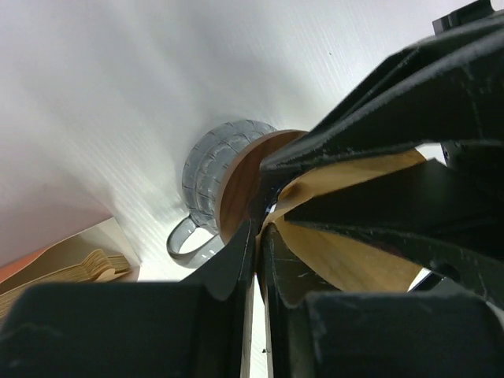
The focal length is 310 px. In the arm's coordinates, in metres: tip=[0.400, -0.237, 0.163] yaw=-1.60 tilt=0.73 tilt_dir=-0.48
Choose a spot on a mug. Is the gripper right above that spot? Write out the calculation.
Mug: at (213, 169)
Where the gripper would land: (237, 209)
Error right in the picture ≈ 0.000 m
Error up in the picture ≈ 0.014 m
Picture right, in the arm's axes = (cos(yaw), sin(yaw)) = (cos(-1.60), sin(-1.60)) = (-0.029, -1.000)
Picture up, in the arm's axes = (-sin(yaw), cos(yaw)) = (1.000, -0.029)
Move = error right × picture right + error up × picture up = 0.000 × (-0.029, -1.000) + 0.014 × (1.000, -0.029) = (0.014, 0.000) m
Target = tip + move = (0.400, -0.237) + (0.014, 0.000) = (0.414, -0.237) m
Length of the move = √(0.014² + 0.000²) = 0.014 m
Lined up (within 0.02 m)? 0.014 < 0.02, so yes
